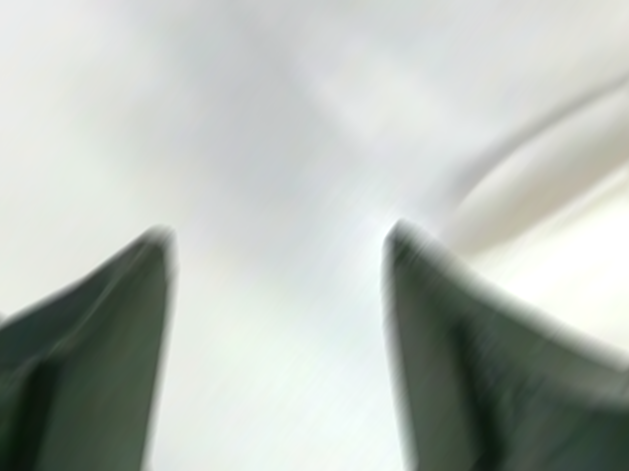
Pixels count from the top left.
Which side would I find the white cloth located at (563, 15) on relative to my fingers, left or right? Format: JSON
{"answer": "right"}
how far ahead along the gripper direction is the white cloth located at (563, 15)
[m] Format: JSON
{"answer_m": 0.056}
